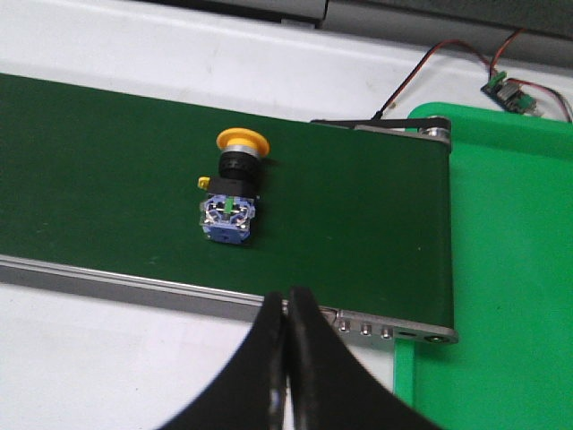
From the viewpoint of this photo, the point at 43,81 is 0.35 m away.
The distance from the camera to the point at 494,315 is 0.36 m.
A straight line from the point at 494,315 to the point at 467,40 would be 0.30 m long.
